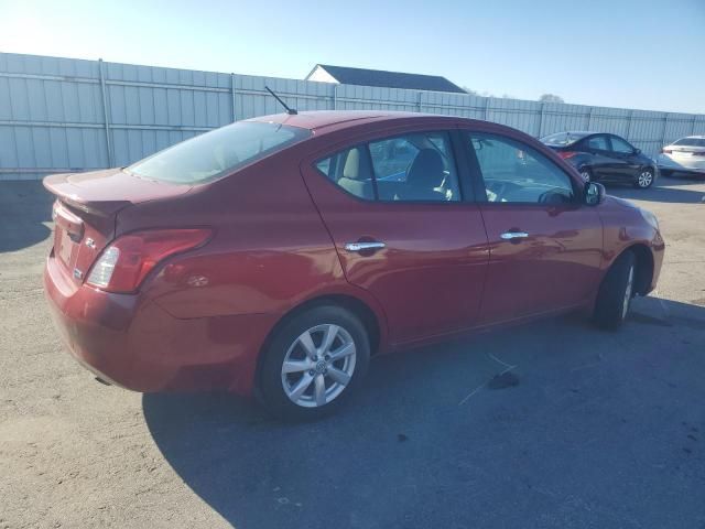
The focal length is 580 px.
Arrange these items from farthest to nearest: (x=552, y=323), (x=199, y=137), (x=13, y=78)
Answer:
(x=13, y=78)
(x=552, y=323)
(x=199, y=137)

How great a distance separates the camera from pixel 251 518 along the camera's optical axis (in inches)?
98.8

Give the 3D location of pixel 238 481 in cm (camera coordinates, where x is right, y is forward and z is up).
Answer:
(-55, 276, -104)

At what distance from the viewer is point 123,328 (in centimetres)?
262

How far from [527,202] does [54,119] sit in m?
11.3

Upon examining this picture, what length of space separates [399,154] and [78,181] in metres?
1.91

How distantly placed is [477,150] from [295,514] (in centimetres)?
253

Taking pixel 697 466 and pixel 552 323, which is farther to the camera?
pixel 552 323

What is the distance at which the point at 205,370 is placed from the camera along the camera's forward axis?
9.44 ft

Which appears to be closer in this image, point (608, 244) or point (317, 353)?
point (317, 353)

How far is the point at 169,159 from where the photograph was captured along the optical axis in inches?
144

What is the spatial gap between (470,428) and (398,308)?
80 cm

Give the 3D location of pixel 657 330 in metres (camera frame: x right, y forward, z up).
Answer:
(2.67, 5.05, -0.57)

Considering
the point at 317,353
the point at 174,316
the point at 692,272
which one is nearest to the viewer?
the point at 174,316

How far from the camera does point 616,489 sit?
110 inches

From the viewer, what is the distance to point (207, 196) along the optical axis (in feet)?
9.29

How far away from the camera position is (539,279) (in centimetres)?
412

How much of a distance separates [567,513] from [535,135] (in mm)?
20583

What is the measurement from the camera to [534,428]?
10.9ft

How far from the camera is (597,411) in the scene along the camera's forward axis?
11.7ft

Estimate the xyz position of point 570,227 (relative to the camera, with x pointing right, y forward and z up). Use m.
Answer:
(1.60, 4.25, 0.27)

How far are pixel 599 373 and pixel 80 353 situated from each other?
11.0ft
